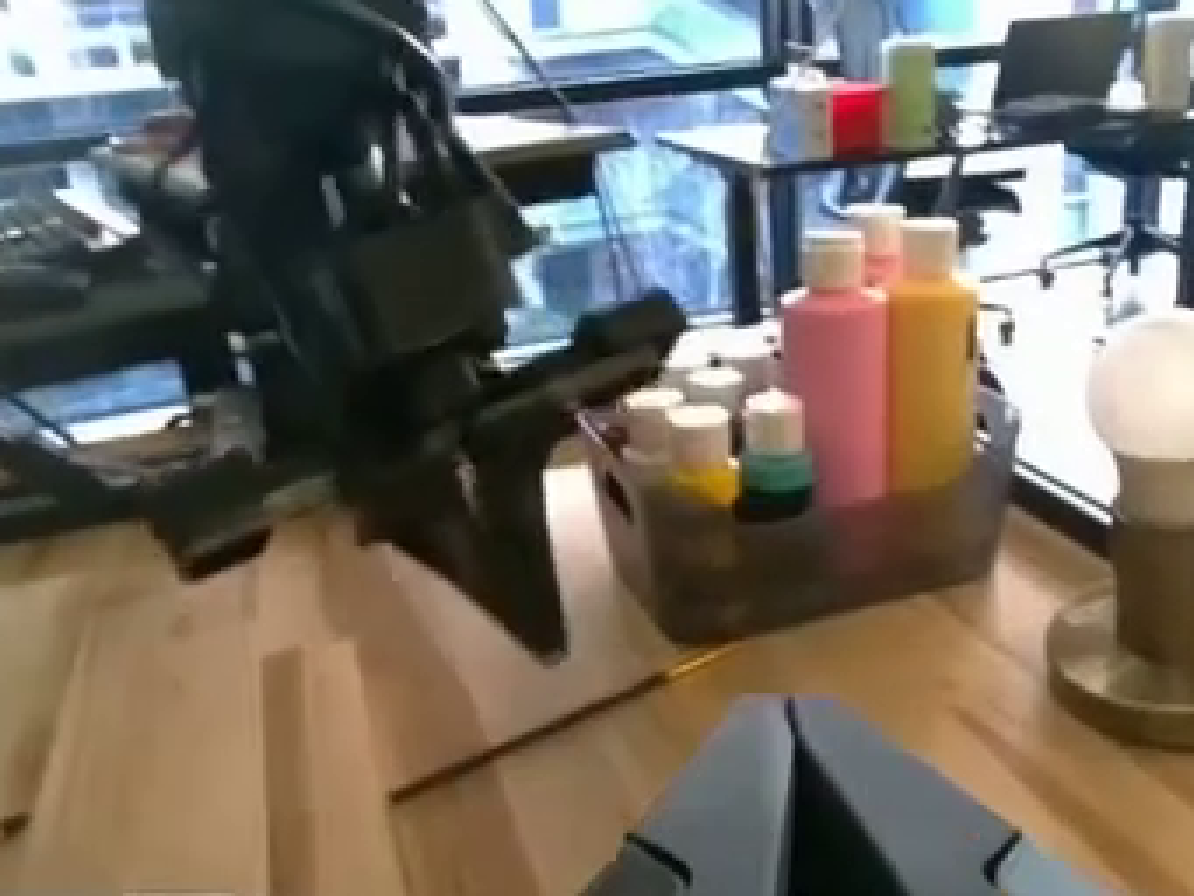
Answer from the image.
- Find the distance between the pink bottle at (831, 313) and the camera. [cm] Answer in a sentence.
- Relative to the camera, the pink bottle at (831, 313) sits at a depth of 51.1cm.
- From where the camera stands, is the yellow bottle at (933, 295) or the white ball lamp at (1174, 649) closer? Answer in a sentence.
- In the comparison between the yellow bottle at (933, 295) and the white ball lamp at (1174, 649), the closer to the camera is the white ball lamp.
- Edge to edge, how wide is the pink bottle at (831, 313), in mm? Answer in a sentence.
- To fit around the pink bottle at (831, 313), the fingers should spread 47mm.
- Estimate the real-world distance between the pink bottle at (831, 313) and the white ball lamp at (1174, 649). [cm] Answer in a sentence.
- The white ball lamp at (1174, 649) lies at a distance from the pink bottle at (831, 313) of about 20.3cm.
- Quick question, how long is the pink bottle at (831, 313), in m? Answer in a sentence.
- At its longest, the pink bottle at (831, 313) measures roughly 0.125m.
